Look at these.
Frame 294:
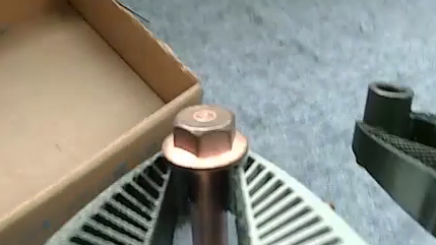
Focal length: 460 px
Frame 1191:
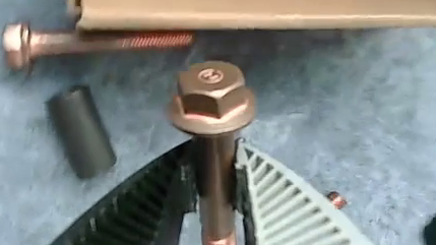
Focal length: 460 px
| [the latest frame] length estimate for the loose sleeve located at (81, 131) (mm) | 36 |
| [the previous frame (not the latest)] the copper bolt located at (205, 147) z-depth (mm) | 117 |
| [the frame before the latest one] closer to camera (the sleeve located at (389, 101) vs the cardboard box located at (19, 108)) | sleeve |
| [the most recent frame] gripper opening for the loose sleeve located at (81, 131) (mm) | 18 |
